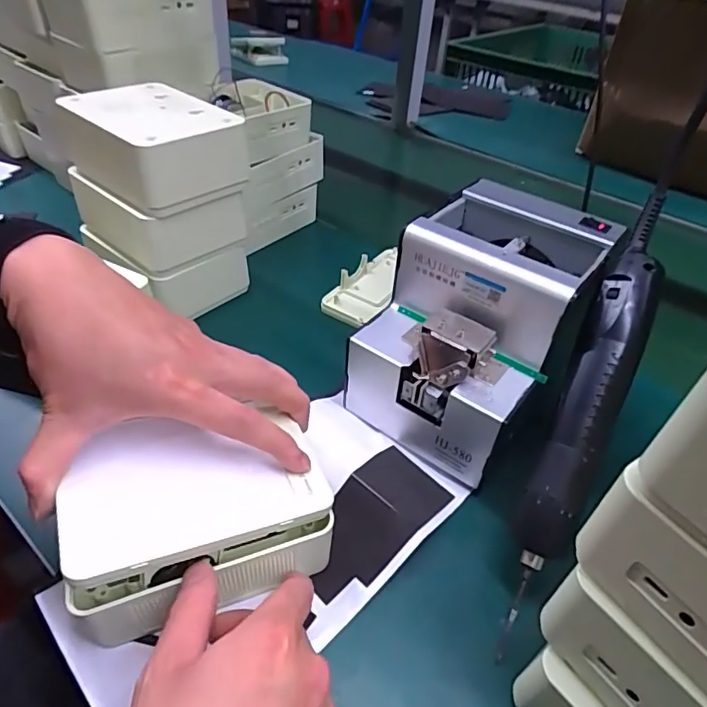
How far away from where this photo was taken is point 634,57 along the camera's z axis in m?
0.805

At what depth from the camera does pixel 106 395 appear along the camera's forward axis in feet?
0.830

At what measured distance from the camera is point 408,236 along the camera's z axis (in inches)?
14.07

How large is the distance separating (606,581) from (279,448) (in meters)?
0.170

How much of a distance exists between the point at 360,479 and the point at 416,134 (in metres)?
0.803

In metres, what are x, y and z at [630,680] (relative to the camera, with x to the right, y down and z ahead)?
(0.114, 0.135, 0.208)

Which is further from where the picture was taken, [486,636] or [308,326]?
[308,326]

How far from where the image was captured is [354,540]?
0.330m

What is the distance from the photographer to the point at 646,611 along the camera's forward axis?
7.51 inches

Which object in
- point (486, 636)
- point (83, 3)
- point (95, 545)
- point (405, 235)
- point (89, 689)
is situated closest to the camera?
point (95, 545)

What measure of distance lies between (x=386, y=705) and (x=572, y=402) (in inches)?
7.95

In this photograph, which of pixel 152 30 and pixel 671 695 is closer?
pixel 671 695

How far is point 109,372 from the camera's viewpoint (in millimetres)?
248

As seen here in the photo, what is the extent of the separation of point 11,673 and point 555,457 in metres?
0.424

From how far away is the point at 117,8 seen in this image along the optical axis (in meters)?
0.483

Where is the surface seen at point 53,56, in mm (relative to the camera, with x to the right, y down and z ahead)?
(-319, -316, 552)

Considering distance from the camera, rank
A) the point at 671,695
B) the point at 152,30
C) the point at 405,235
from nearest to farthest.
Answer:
the point at 671,695 → the point at 405,235 → the point at 152,30

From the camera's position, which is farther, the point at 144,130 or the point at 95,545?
the point at 144,130

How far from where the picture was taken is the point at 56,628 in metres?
0.290

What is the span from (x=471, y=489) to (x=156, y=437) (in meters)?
0.218

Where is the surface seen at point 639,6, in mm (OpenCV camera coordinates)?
(421, -509, 752)

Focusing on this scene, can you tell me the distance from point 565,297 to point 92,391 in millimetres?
269

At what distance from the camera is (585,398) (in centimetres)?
30.6
